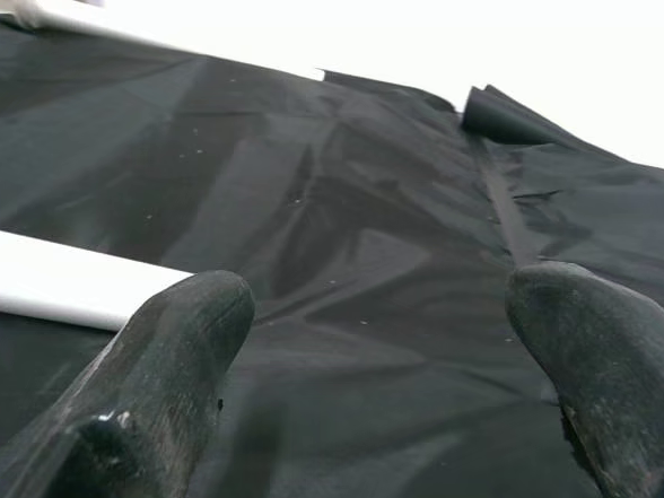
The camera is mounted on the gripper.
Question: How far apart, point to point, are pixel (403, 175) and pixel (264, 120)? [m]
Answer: 0.125 m.

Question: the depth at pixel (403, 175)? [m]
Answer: 0.365 m.

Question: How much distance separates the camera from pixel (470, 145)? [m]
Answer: 0.494 m.

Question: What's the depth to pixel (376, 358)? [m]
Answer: 0.203 m.

